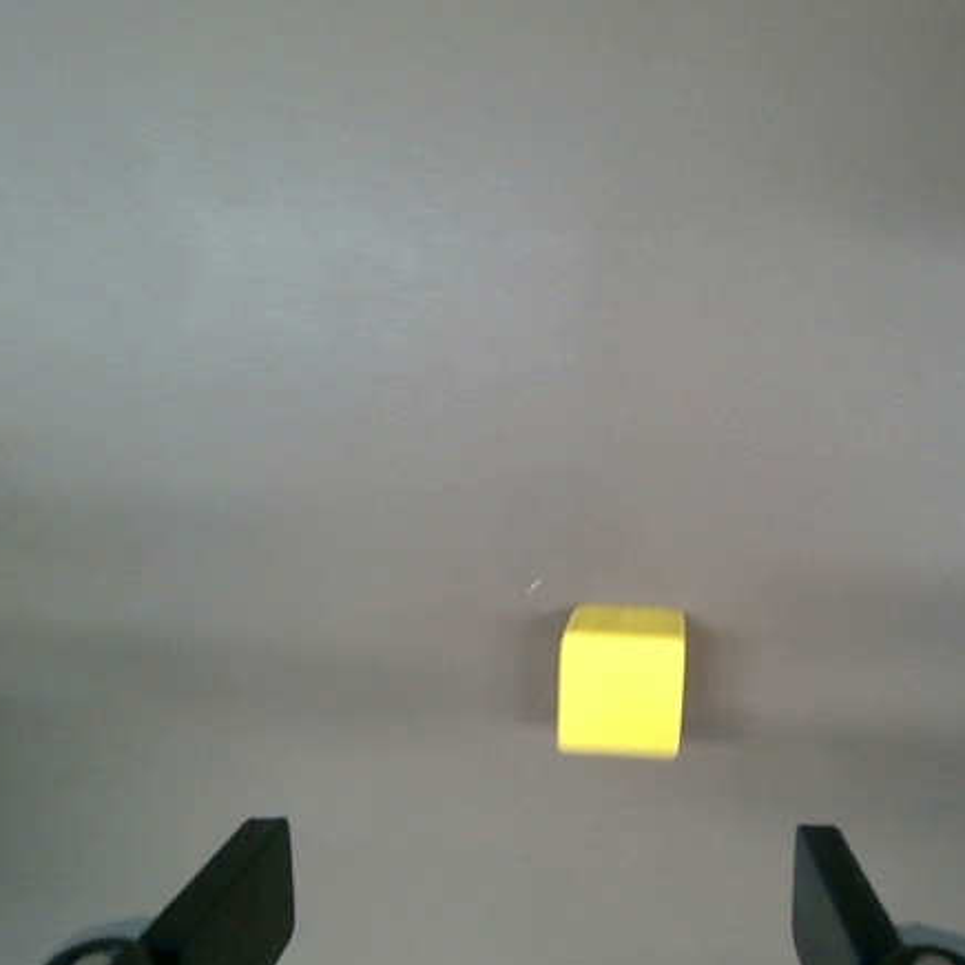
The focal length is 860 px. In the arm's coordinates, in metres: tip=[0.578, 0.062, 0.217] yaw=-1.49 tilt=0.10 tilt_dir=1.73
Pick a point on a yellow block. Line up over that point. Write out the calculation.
Yellow block: pixel (625, 654)
Going straight down, the gripper lands at: (621, 623)
Error right in the picture ≈ 0.002 m
Error up in the picture ≈ -0.010 m
Picture right, in the arm's axes = (cos(yaw), sin(yaw)) = (cos(-1.49), sin(-1.49)) = (0.081, -0.997)
Picture up, in the arm's axes = (-sin(yaw), cos(yaw)) = (0.997, 0.081)
Move = error right * picture right + error up * picture up = 0.002 * (0.081, -0.997) + (-0.010) * (0.997, 0.081) = (-0.010, -0.003) m
New position = tip + move = (0.578, 0.062) + (-0.010, -0.003) = (0.568, 0.059) m
Length of the move = sqrt((-0.010)^2 + (-0.003)^2) = 0.010 m
Lined up already (within 0.02 m)? 0.010 < 0.02, so yes
